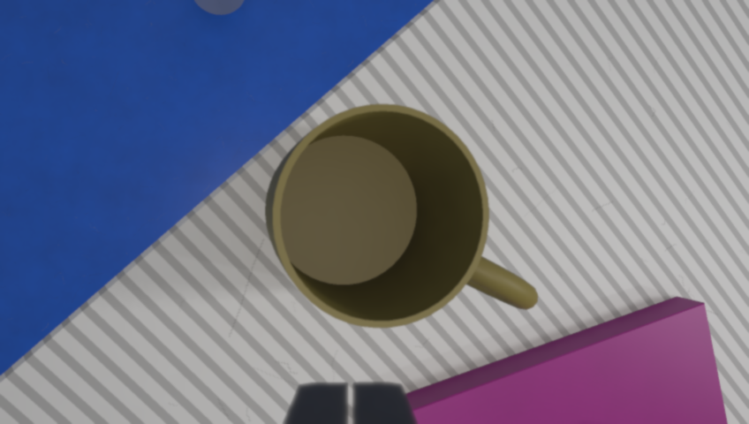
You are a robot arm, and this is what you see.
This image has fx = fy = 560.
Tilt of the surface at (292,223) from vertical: 90 deg
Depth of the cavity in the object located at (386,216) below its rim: 64 mm
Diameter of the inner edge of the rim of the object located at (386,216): 67 mm
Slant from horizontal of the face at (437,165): 89 deg
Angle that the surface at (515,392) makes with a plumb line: 90 deg
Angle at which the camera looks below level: 75 deg
